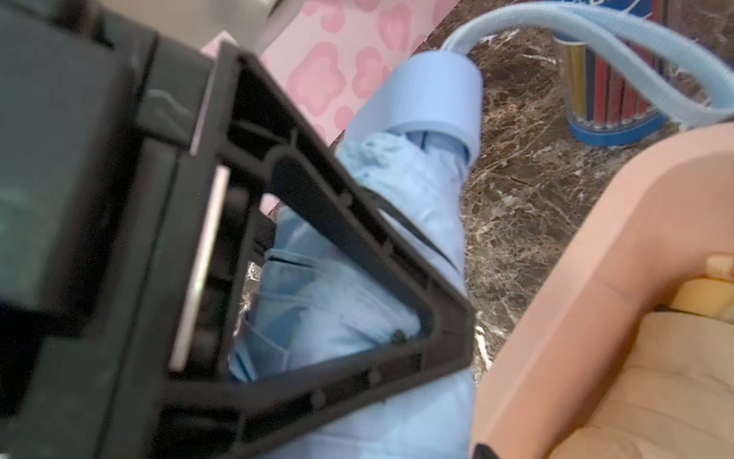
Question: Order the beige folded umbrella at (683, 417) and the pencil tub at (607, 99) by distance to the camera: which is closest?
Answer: The beige folded umbrella

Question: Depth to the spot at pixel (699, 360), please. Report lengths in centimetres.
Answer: 16.2 cm

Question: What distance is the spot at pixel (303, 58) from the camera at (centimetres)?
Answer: 50.8 cm

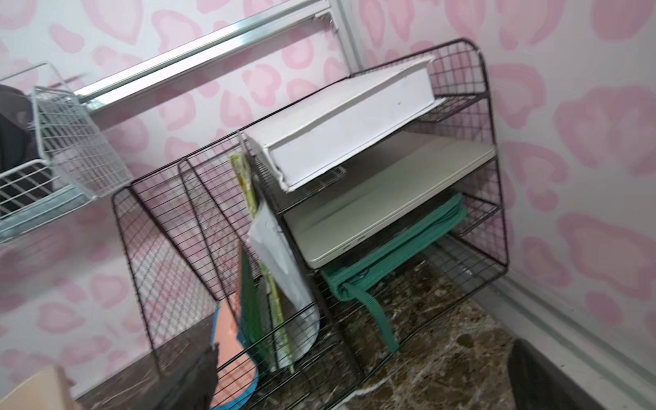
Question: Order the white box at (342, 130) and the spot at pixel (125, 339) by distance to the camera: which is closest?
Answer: The white box at (342, 130)

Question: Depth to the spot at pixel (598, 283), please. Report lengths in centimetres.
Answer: 25.5 cm

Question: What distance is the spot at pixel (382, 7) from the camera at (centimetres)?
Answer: 38.4 cm

